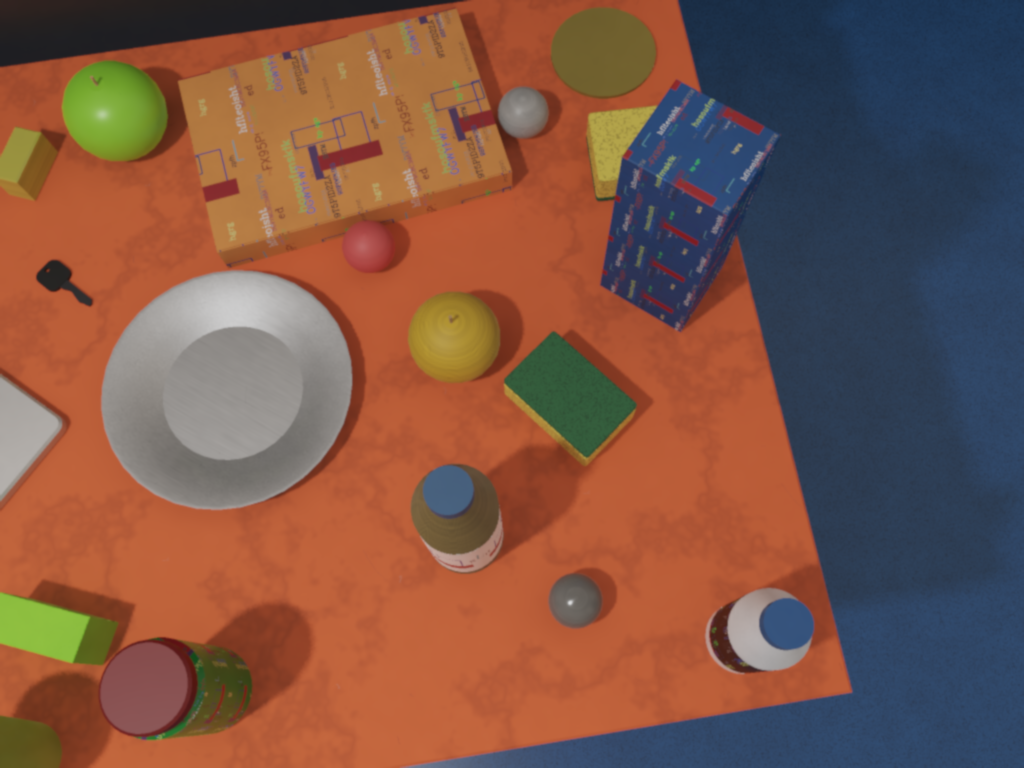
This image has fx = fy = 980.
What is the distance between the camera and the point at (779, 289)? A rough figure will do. About 171 centimeters
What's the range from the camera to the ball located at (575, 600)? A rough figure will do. About 69 centimeters
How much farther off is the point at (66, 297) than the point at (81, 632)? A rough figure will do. About 13 centimeters
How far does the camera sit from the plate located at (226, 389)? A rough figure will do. About 78 centimeters
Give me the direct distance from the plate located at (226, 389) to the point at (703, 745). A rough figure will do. About 103 centimeters
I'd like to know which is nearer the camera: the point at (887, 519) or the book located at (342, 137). The book located at (342, 137)
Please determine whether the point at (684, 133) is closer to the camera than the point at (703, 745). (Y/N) Y
